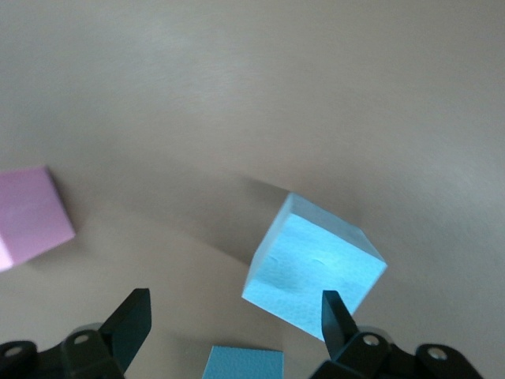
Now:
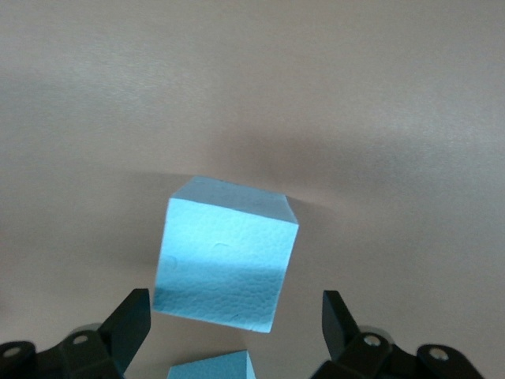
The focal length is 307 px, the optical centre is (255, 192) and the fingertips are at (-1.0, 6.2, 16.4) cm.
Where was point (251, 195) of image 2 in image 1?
[339, 223]
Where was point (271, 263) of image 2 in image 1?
[354, 288]
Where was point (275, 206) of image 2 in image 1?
[362, 240]
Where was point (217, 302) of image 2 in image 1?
[298, 307]
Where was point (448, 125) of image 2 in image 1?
out of view
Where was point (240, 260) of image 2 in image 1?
[329, 278]
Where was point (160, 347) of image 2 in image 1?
[209, 327]
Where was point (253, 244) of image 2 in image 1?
[344, 269]
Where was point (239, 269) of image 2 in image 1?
[326, 285]
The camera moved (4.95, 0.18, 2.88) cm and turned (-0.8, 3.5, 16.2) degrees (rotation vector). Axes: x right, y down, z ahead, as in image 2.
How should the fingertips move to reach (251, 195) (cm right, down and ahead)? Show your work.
In image 1: (339, 223)
Lens distortion: small
Corrected for the turn = (339, 223) rotated by (0.8, -3.5, -16.2) degrees = (324, 197)
Shift in x = 324 - 251 = 73 px
Pixels from centre = 324 - 255 = 69 px
Depth = (focal length * move right - pixels from centre * move ahead) / shift = (307 * 4.95 - 69 * 2.88) / 73 = (1519.65 - 198.72) / 73 = 1320.93 / 73 = 18.1 cm
Right of the camera = (x - centre x) * depth / focal length = (251 - 255) * 18.1 / 307 = -0.2 cm
Down from the camera = (y - centre y) * depth / focal length = (195 - 192) * 18.1 / 307 = 0.2 cm
From the fingertips = (right, down, depth) - fingertips = (-0.2, 0.2, 18.1) - (-1.0, 6.2, 16.4) = (0.8, -6.0, 1.7) cm
Between the fingers? no
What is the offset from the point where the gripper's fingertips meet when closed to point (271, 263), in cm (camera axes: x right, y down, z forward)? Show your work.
In image 1: (354, 288)
Lens distortion: small
Corrected for the turn = (354, 288) rotated by (0.8, -3.5, -16.2) degrees = (355, 253)
Shift in x = 355 - 271 = 84 px
Pixels from centre = 355 - 255 = 100 px
Depth = (focal length * move right - pixels from centre * move ahead) / shift = (307 * 4.95 - 100 * 2.88) / 84 = (1519.65 - 288) / 84 = 1231.65 / 84 = 14.7 cm
Right of the camera = (x - centre x) * depth / focal length = (271 - 255) * 14.7 / 307 = 0.8 cm
Down from the camera = (y - centre y) * depth / focal length = (263 - 192) * 14.7 / 307 = 3.4 cm
From the fingertips = (right, down, depth) - fingertips = (0.8, 3.4, 14.7) - (-1.0, 6.2, 16.4) = (1.8, -2.8, -1.7) cm
Between the fingers? no
